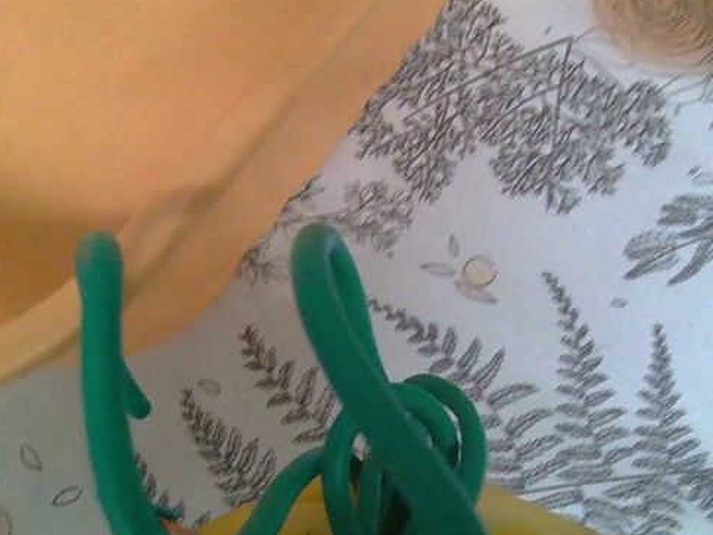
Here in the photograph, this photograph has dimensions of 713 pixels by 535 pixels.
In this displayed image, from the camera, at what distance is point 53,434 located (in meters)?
0.130

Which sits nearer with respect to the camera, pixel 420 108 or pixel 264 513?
pixel 264 513

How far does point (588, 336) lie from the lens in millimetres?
130

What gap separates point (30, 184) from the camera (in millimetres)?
141

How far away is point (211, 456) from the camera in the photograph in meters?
0.128

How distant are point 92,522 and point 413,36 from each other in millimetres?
138

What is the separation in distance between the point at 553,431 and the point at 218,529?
82 mm

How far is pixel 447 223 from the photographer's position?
138 mm

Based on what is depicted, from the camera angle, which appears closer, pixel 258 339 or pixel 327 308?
pixel 327 308

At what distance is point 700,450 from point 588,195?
0.209 ft

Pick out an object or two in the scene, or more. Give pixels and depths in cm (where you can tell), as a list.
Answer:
- orange tray [123,108]: 14.5 cm
- green cable [343,358]
- table [607,314]: 13.1 cm

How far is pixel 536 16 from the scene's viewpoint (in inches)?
5.93

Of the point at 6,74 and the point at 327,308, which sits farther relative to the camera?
the point at 6,74

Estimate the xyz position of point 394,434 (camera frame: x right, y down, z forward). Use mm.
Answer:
(3, 15, 52)

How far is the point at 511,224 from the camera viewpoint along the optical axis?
13.8cm

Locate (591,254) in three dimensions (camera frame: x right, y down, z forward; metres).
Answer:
(0.056, -0.003, 0.135)

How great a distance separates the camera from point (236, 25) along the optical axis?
0.491 ft

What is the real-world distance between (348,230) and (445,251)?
0.94 inches
